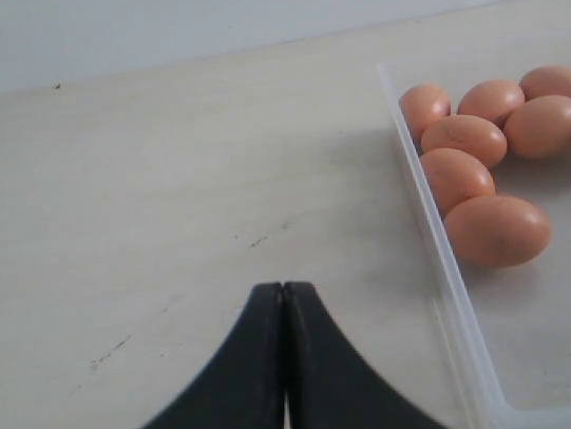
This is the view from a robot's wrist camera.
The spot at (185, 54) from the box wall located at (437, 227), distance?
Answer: 45.9 centimeters.
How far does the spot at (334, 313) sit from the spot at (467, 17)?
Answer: 46.5 centimeters.
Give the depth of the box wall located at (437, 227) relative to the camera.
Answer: 29.4 centimeters.
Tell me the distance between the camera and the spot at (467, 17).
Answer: 62.2 centimeters.
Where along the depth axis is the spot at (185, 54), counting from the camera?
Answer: 64.4 centimeters.
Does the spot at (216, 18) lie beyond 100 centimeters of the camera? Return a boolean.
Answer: False
